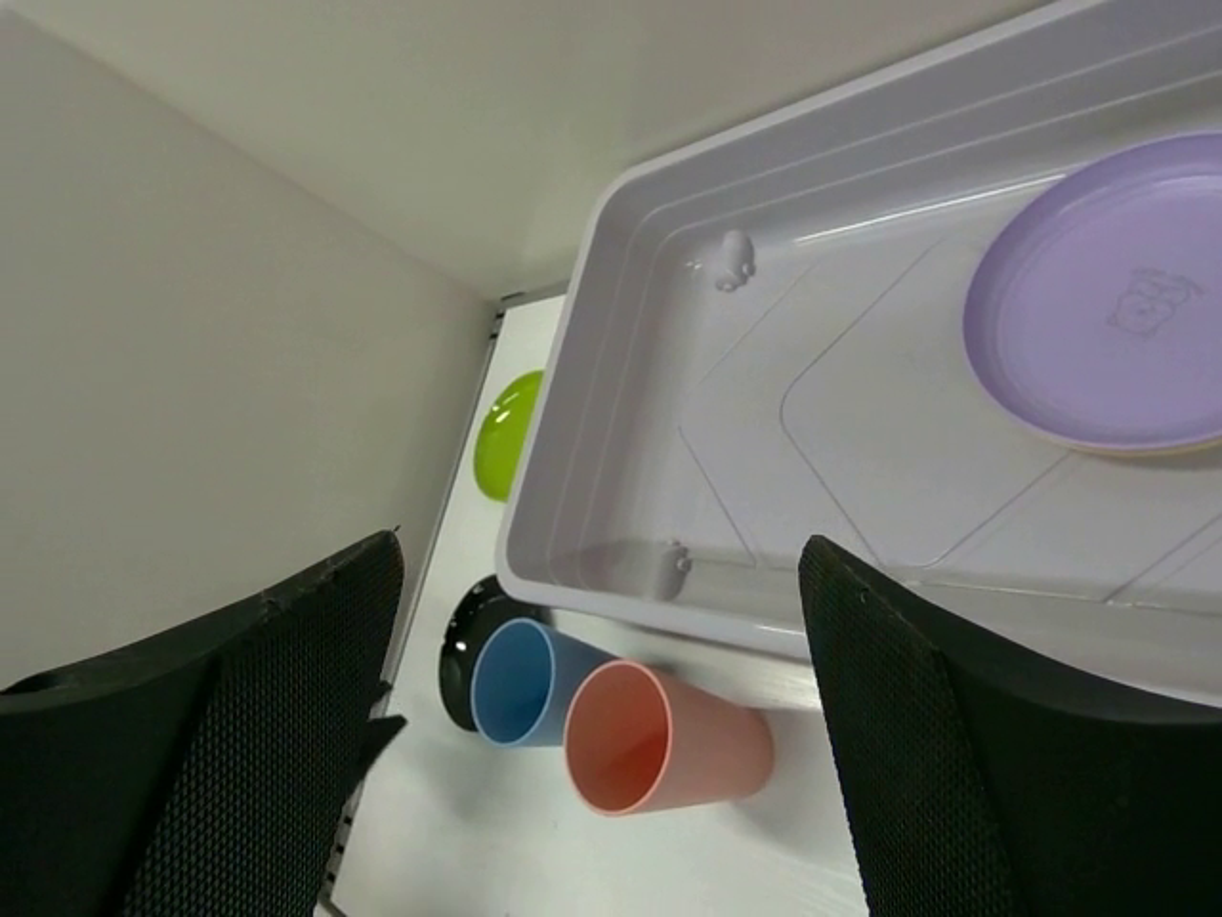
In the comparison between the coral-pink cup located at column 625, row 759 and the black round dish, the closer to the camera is the coral-pink cup.
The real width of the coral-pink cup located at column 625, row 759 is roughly 8 cm.
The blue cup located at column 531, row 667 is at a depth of 56 cm.
